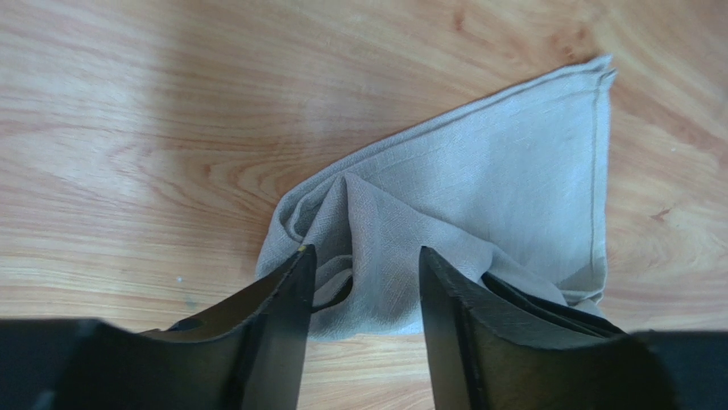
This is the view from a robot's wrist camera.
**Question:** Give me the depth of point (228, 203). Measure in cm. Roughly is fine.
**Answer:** From the viewpoint of this photo, point (228, 203) is 15 centimeters away.

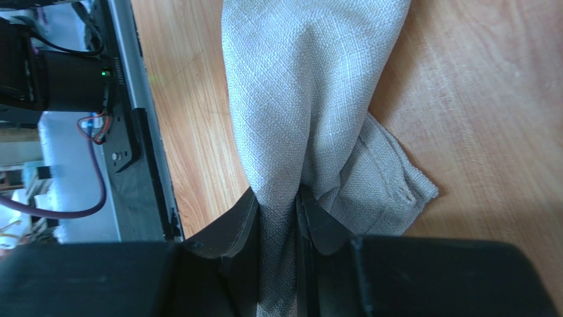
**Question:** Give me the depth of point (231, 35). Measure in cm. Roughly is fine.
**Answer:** From the viewpoint of this photo, point (231, 35) is 12 centimeters away.

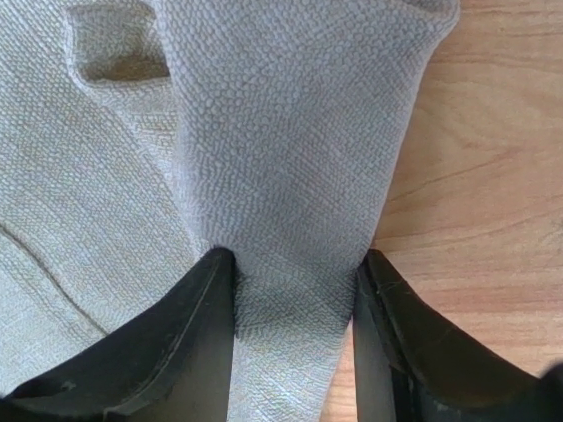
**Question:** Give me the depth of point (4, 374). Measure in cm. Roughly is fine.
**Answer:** From the viewpoint of this photo, point (4, 374) is 20 centimeters away.

